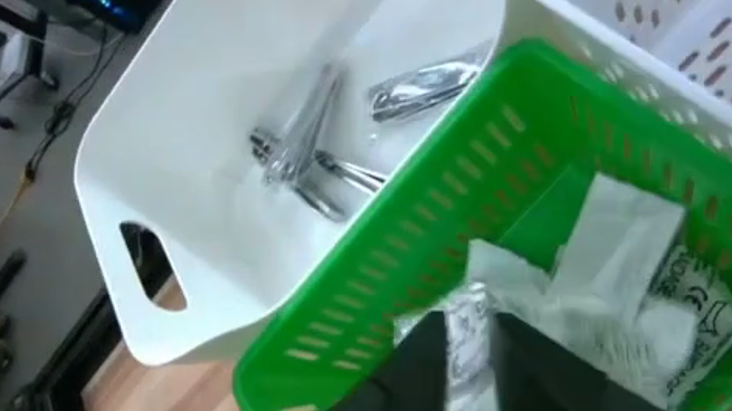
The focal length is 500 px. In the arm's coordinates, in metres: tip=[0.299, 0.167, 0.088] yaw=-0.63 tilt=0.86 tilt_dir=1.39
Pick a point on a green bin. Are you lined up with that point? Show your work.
Green bin: at (386, 267)
Going straight down, the gripper lands at: (548, 386)
Error right in the image ≈ -0.048 m
Error up in the image ≈ 0.042 m
Image right, in the arm's axes = (cos(yaw), sin(yaw)) = (cos(-0.63), sin(-0.63)) = (0.808, -0.589)
Image up, in the arm's axes = (-sin(yaw), cos(yaw)) = (0.589, 0.808)
Move = error right × image right + error up × image up = -0.048 × (0.808, -0.589) + 0.042 × (0.589, 0.808) = (-0.014, 0.062) m
Goal = tip + move = (0.299, 0.167) + (-0.014, 0.062) = (0.285, 0.229) m
Length of the move = √((-0.014)² + 0.062²) = 0.064 m
Lined up (within 0.02 m)? 0.064 ≥ 0.02, so no
